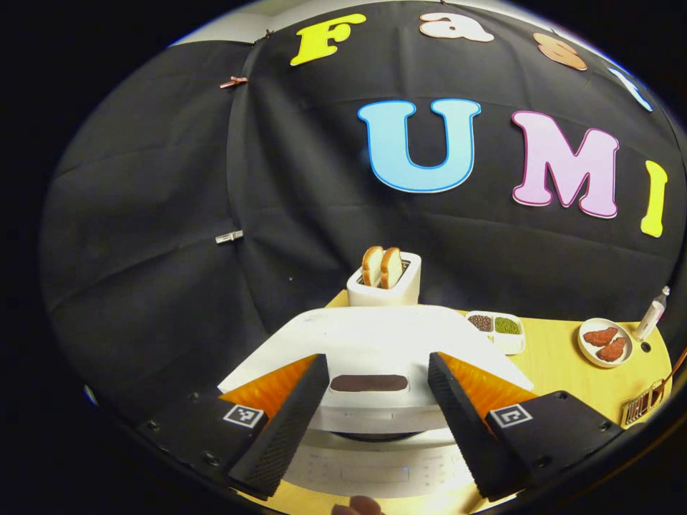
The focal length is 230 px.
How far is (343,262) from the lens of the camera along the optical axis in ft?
2.407

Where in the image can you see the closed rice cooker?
(373, 343)

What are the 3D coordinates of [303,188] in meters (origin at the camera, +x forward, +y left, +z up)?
(0.681, 0.131, 0.244)

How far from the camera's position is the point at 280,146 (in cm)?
64.9

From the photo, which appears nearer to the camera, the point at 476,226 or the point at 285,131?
the point at 476,226

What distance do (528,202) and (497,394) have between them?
573mm

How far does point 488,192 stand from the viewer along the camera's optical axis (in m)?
0.466

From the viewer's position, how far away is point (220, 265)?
29.83 inches

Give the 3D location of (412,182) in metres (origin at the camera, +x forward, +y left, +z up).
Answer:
(0.542, -0.172, 0.221)

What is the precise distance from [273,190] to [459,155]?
58.4 cm

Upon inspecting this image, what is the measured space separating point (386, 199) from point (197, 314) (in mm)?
765

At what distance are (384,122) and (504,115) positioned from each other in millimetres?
318

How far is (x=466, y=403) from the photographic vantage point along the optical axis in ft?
0.245

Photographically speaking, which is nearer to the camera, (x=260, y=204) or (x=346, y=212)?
(x=346, y=212)

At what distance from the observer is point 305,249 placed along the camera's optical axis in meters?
0.773

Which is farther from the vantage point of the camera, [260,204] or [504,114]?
[260,204]

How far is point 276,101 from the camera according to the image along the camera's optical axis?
1.908ft

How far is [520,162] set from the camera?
393mm
